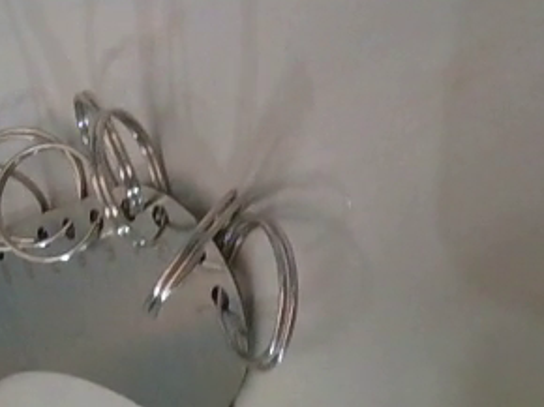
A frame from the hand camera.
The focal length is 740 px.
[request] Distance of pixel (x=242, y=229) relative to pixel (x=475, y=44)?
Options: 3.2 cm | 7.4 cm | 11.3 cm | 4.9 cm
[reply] 4.9 cm
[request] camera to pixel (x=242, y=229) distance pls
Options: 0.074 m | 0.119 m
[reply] 0.119 m
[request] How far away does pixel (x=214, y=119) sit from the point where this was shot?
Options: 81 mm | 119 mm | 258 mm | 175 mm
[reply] 119 mm
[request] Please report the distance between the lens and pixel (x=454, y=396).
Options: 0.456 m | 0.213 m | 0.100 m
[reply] 0.100 m
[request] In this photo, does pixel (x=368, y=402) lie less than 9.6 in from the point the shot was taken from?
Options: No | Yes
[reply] Yes
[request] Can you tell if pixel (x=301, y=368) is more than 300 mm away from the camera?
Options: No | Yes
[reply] No
